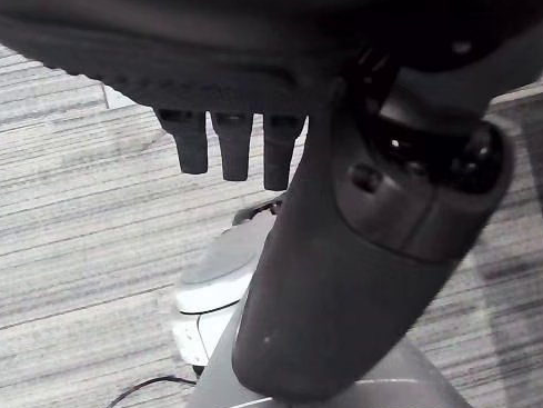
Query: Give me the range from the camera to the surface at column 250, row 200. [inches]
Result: roughly 24.4 in
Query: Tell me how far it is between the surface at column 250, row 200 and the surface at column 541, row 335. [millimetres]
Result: roughly 621 mm
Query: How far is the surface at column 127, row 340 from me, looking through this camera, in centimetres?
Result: roughly 62.6 cm
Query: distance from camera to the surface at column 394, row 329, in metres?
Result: roughly 0.071 m
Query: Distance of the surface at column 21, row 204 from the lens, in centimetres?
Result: roughly 62.6 cm
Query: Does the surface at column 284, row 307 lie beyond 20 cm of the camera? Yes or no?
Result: no
